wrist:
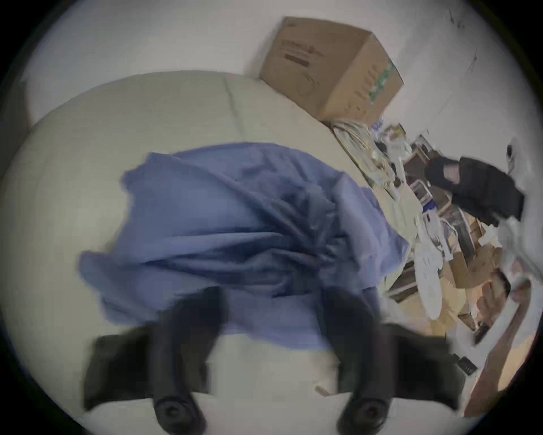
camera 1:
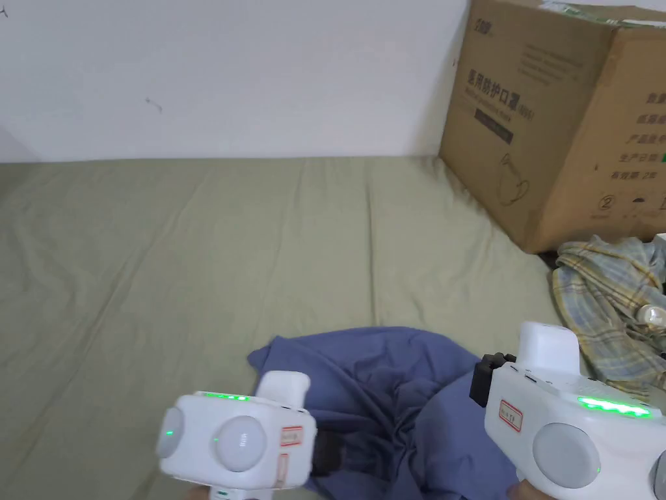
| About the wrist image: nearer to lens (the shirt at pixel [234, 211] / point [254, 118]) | The shirt at pixel [234, 211] |
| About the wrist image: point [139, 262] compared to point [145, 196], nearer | Point [139, 262] |
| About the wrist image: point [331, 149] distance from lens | 44.6 centimetres |
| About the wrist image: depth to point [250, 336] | 13.3 centimetres |
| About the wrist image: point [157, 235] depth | 13.5 centimetres |
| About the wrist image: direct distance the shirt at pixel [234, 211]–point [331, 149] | 40.4 centimetres |
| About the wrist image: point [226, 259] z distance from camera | 15.9 centimetres |
